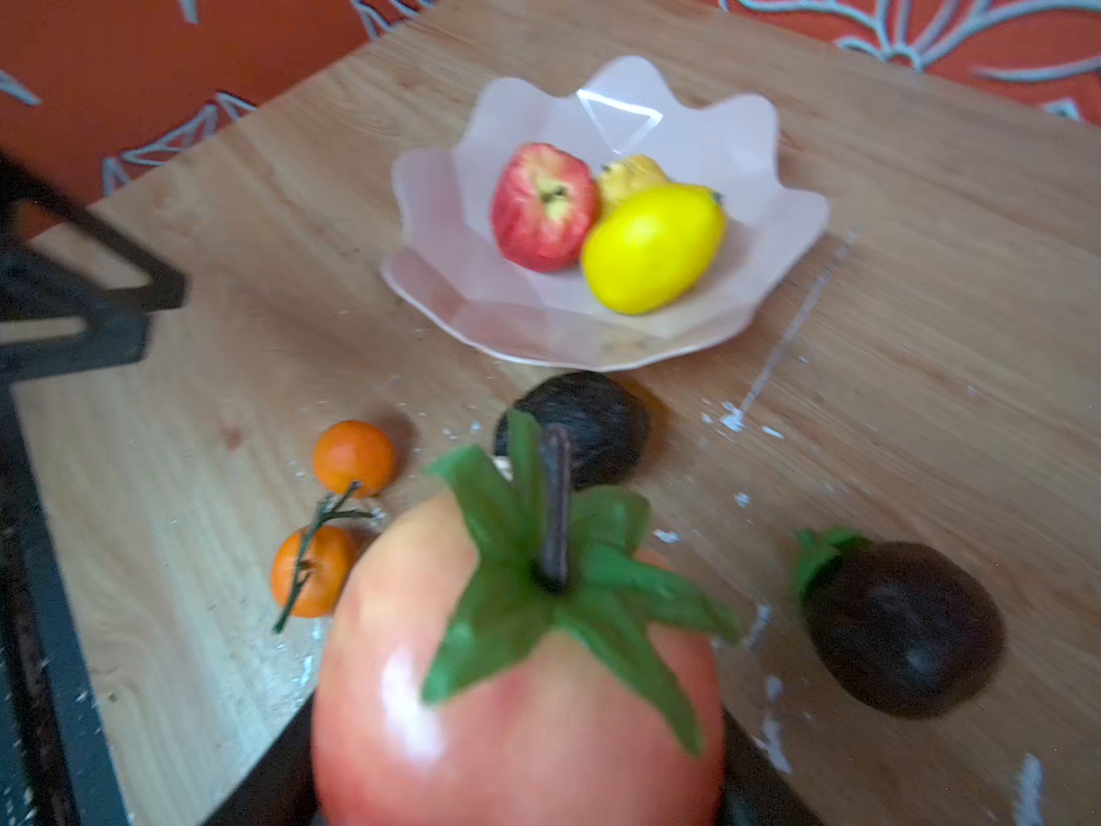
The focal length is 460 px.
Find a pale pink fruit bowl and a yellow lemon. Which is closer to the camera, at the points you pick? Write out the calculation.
Pale pink fruit bowl: at (536, 319), depth ≈ 30.5 cm
Yellow lemon: at (651, 248), depth ≈ 25.2 cm
Compare the depths: 25.2 < 30.5
Closer to the camera: yellow lemon
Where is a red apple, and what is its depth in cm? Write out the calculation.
Position in the image: (546, 199)
Edges: (497, 187), (589, 230)
Size in the image = √((589 - 497)² + (230 - 187)²) = 102 px
Physical size ≈ 6.2 cm
Depth = focal length · physical size / size in the image = 460 · 6.2 / 102 = 28.0 cm
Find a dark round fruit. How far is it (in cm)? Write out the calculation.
Position in the image: (582, 403)
Edges: (556, 376), (628, 473)
Size in the image = √((628 - 556)² + (473 - 376)²) = 121 px
Physical size ≈ 5.7 cm
Depth = focal length · physical size / size in the image = 460 · 5.7 / 121 = 21.7 cm
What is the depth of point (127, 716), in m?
0.23
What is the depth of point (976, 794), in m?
0.18
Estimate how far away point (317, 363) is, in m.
0.33
